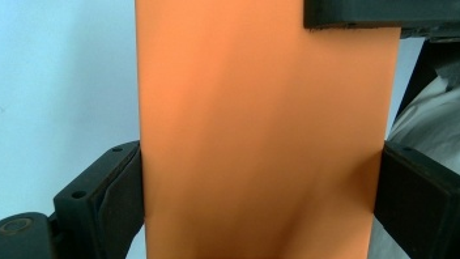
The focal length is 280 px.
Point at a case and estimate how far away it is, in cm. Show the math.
Pixel: (258, 131)
Opposite edges: (143, 156), (379, 156)
Size in the image = 379 - 143 = 236 px
Physical size ≈ 7.0 cm
Distance from the camera = focal length · physical size / size in the image = 280 · 7.0 / 236 = 8.3 cm
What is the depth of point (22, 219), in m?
0.064
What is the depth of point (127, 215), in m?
0.080
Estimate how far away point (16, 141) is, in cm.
16.7
